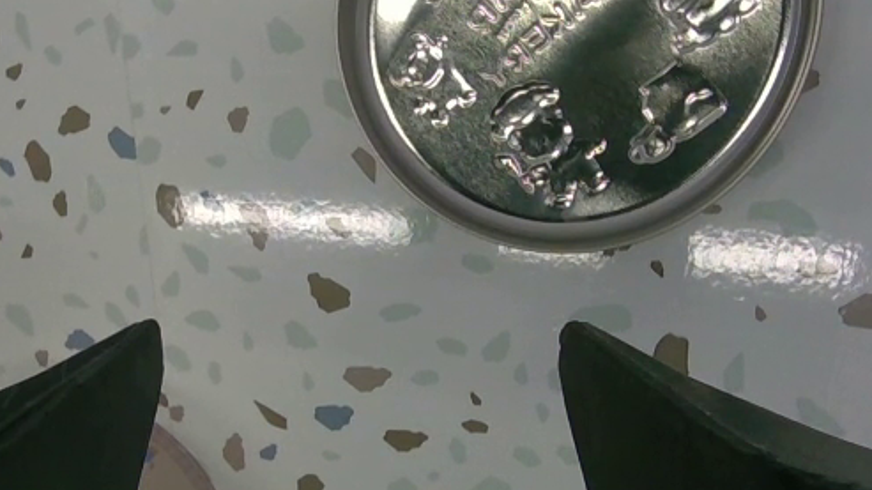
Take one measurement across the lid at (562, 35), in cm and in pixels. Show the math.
Actual size ≈ 14.1 cm
Opposite edges: (338, 35), (816, 35)
Size in pixels = 816 − 338 = 478 px
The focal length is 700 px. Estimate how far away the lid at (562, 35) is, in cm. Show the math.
Depth = focal length × actual size / size in pixels = 700 × 14.1 / 478 = 20.6 cm
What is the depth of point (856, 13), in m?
0.19
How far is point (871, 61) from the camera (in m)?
0.19
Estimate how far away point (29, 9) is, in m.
0.29
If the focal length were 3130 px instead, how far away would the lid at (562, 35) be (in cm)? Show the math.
Depth = focal length × actual size / size in pixels = 3130 × 14.1 / 478 = 92.3 cm
